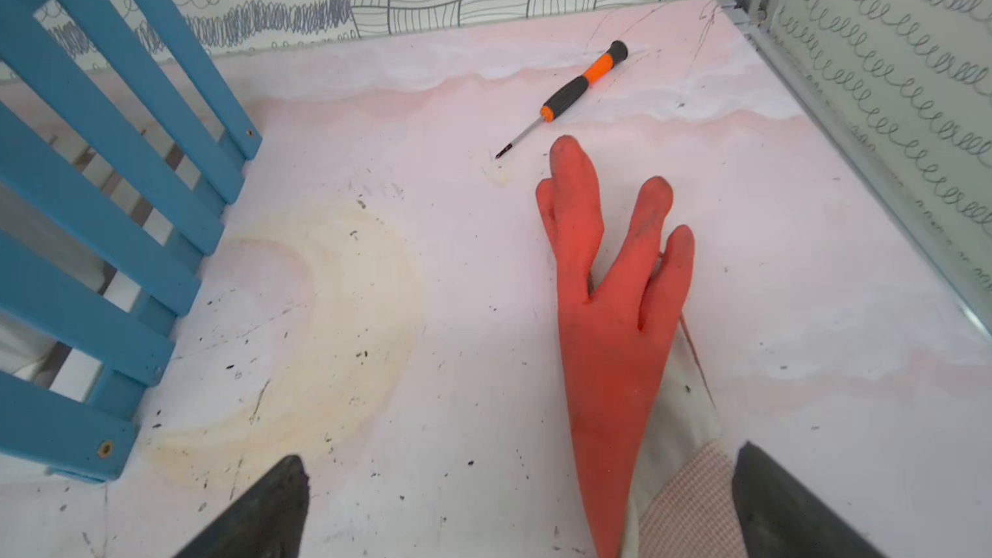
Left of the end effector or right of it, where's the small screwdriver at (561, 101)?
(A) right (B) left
A
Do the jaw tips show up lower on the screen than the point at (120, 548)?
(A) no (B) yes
A
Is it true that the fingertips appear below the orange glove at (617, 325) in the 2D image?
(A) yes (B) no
A
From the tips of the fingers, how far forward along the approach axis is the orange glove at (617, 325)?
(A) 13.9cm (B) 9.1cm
B
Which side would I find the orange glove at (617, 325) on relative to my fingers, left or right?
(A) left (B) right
B
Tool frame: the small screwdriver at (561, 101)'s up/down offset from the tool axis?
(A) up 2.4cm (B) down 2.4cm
A
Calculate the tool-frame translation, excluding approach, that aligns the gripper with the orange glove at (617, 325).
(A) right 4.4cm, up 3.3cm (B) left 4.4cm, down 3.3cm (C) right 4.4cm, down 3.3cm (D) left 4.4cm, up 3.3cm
C
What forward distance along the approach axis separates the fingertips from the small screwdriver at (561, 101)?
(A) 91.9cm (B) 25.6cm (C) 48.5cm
B
